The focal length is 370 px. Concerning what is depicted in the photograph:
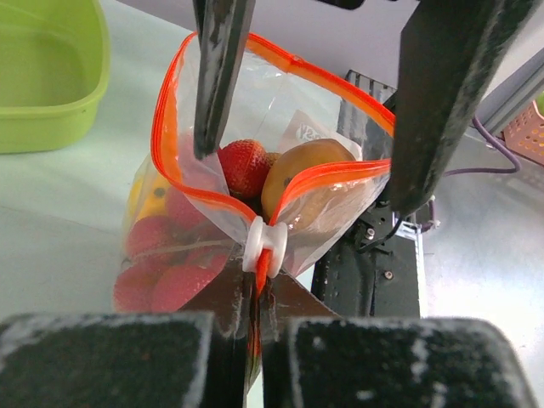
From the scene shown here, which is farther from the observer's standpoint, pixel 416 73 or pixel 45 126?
pixel 45 126

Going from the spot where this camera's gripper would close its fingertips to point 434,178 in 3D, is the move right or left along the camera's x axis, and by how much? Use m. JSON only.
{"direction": "right", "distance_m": 0.045}

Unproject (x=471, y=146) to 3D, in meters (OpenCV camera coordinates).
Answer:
(0.370, -0.107, 0.686)

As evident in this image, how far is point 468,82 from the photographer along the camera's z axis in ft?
0.27

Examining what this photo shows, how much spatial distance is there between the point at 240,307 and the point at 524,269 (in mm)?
580

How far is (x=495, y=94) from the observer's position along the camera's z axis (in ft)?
2.29

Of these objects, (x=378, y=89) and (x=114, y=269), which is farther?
(x=378, y=89)

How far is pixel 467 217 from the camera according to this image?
1.832ft

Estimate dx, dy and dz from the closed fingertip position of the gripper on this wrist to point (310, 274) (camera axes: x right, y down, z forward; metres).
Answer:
(0.049, 0.060, 0.266)

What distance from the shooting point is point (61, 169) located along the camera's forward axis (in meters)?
0.39

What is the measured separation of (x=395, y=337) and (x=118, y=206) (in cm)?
39.6

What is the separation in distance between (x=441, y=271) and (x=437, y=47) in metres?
0.44

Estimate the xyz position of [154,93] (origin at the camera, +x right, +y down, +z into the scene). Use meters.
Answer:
(-0.167, -0.156, 0.512)

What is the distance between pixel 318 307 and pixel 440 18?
8.0cm

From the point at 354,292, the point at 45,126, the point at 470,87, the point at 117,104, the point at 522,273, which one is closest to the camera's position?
the point at 470,87

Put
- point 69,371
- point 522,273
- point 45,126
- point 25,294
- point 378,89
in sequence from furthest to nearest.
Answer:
point 378,89 → point 522,273 → point 45,126 → point 25,294 → point 69,371

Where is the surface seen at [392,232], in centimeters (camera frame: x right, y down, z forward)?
(15.5, 3.7, 47.5)

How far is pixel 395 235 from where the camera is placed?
1.581 ft

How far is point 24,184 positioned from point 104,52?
0.17 metres

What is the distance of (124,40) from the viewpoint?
56.7cm

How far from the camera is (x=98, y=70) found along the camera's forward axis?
0.42m

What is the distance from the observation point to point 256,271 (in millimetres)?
107

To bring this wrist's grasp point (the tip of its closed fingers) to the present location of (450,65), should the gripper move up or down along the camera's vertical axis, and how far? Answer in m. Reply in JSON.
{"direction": "up", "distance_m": 0.051}

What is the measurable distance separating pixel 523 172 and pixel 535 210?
0.10 metres

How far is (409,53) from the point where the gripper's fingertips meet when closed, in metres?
0.09

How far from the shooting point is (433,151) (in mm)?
87
